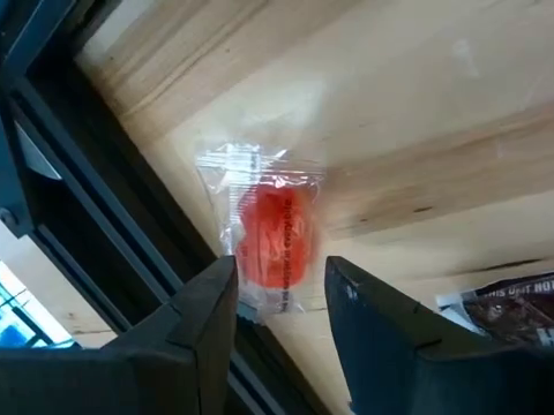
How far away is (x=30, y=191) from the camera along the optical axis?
14.1cm

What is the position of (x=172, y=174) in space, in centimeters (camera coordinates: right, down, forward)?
(-3.9, -1.2, 13.6)

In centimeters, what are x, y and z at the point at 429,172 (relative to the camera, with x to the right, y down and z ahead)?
(3.9, -0.9, 10.0)

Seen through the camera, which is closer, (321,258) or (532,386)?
(532,386)

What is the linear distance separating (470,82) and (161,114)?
3.54 inches

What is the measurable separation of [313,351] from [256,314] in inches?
1.52

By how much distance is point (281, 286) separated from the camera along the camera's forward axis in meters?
0.128

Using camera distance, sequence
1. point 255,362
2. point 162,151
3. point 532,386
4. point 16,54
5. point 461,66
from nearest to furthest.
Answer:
1. point 532,386
2. point 461,66
3. point 16,54
4. point 162,151
5. point 255,362

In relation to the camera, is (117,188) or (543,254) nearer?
(543,254)

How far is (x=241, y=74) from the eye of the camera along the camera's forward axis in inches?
4.11

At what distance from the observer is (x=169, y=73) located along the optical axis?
0.372 ft

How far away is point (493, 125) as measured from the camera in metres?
0.088

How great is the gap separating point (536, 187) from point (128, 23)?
118 millimetres

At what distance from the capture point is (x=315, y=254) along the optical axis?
13.0 centimetres

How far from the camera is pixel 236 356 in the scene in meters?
0.152

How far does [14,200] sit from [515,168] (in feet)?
0.557

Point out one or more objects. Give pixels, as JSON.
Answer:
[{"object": "black frame rail", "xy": [110, 241]}]

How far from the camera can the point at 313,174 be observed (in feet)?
0.372
